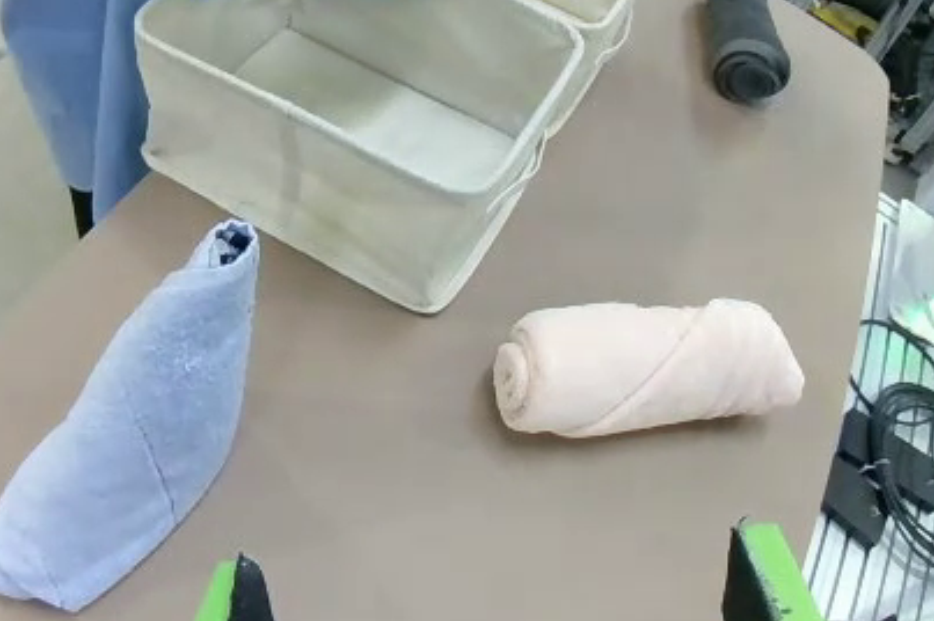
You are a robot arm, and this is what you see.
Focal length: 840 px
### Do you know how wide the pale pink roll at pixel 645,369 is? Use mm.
86 mm

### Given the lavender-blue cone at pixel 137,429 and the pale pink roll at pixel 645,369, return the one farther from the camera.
the pale pink roll

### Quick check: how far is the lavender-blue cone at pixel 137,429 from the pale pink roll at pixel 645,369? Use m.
0.331 m

